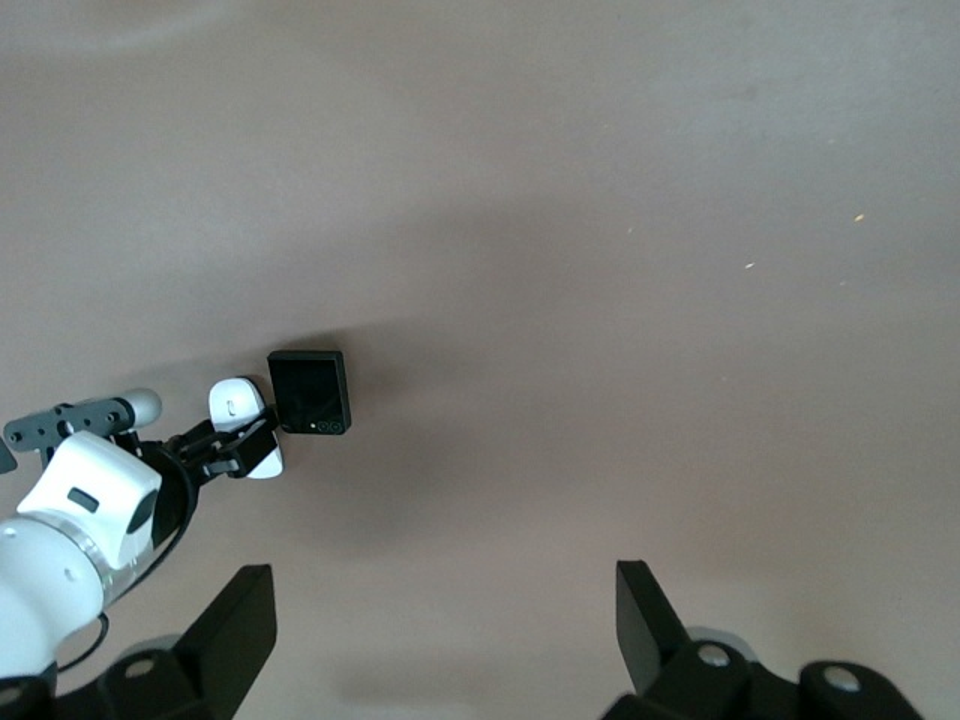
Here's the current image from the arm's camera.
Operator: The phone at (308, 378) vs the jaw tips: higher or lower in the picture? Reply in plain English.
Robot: In the picture, the phone at (308, 378) appears higher than the jaw tips.
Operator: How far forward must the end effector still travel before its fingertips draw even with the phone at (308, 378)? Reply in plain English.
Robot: The fingertips would draw even with the phone at (308, 378) after a forward move of 39.1 centimetres.
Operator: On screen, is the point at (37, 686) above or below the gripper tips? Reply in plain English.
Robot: In the frame, the point at (37, 686) is below the gripper tips.
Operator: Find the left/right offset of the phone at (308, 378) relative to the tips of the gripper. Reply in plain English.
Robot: In the left-right direction, the phone at (308, 378) is displaced from the claw by 15.2 centimetres left.
